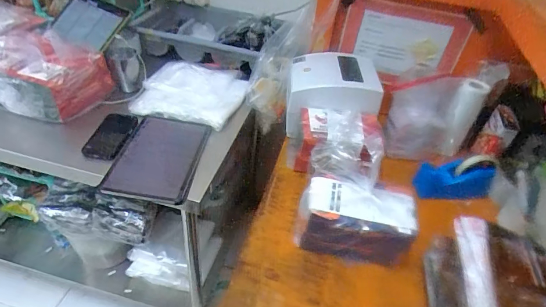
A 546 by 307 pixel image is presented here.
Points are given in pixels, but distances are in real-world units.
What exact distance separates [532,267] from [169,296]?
111.3cm

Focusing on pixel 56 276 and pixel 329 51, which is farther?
pixel 56 276

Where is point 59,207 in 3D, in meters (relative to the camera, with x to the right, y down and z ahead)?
(-0.702, 0.177, 1.169)

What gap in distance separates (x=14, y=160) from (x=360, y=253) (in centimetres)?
80.0

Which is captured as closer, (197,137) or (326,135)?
(326,135)

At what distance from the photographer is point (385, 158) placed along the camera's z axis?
0.93m

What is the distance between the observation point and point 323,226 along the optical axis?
0.60m

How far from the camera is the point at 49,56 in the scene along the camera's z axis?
36.43 inches

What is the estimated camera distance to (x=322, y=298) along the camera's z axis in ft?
2.04

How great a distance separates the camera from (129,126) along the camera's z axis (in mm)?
937

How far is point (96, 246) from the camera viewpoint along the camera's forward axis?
1.32 m

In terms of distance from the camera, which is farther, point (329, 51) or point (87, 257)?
point (87, 257)

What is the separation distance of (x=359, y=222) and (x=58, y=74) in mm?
760

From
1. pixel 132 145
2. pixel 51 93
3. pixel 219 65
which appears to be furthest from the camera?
pixel 219 65

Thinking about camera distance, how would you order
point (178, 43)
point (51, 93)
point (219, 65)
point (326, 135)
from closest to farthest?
point (326, 135) → point (51, 93) → point (219, 65) → point (178, 43)

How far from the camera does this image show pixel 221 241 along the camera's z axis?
59.79 inches

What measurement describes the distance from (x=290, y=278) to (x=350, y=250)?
129 mm

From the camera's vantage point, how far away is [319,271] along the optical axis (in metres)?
0.65

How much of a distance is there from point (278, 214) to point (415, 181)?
1.114ft

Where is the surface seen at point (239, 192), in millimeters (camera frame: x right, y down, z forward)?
(-129, 149, 1350)

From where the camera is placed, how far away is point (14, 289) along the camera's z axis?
1.45 m

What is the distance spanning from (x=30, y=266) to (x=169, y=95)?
978 millimetres

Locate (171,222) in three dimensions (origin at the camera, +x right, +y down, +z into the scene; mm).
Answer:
(-395, 271, 1384)
